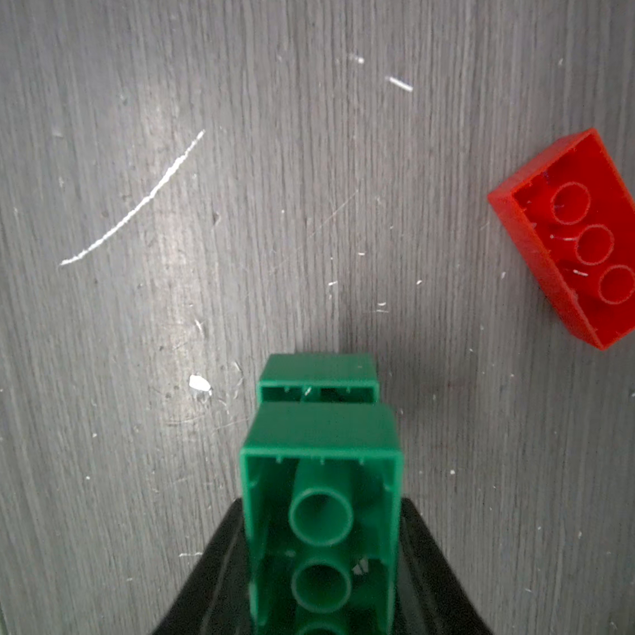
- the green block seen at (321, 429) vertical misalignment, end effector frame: 1.2 inches up
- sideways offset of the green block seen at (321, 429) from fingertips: 0.1 inches to the left
